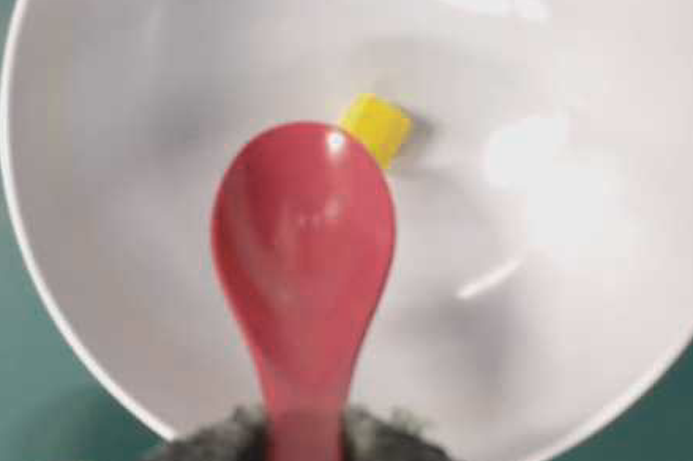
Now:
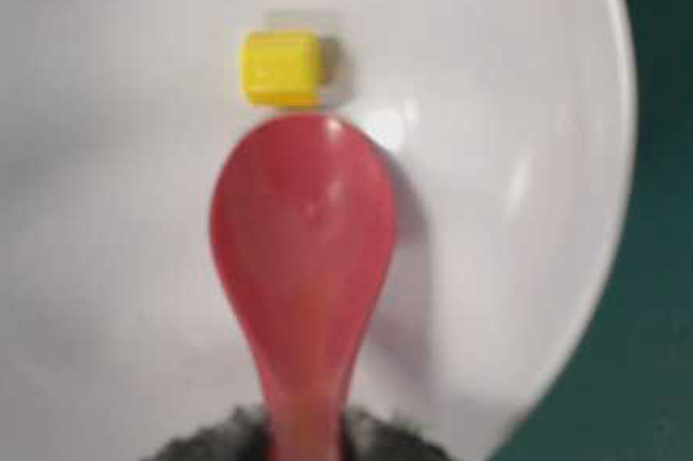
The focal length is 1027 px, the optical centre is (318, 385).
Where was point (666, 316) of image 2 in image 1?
out of view
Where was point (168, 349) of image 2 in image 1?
hidden
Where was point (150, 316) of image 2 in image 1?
hidden
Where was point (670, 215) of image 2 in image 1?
out of view
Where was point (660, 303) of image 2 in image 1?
out of view
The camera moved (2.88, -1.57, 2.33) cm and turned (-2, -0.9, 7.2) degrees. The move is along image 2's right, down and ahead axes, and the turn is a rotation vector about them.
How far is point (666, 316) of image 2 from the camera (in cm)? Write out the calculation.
Match in image 1: out of view, so can't triangulate
Depth by eye: about 22.9 cm
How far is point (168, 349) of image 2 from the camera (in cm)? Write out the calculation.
Match in image 1: hidden, so can't triangulate
Depth by eye: about 21.7 cm
